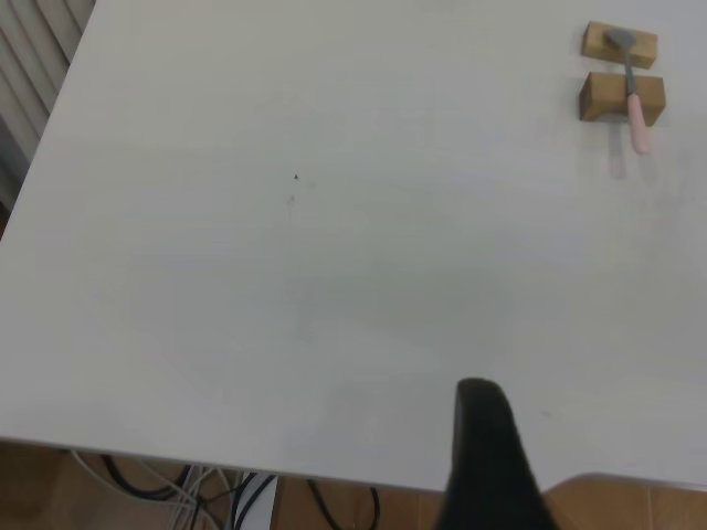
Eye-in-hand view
In terms of depth, which comes first from the camera: the point at (251,497) or the spoon at (633,97)? Answer: the spoon at (633,97)
The point at (82,409) — depth? Answer: approximately 484 mm
Distance of the point at (620,504) from the lens? Answer: approximately 1284 mm
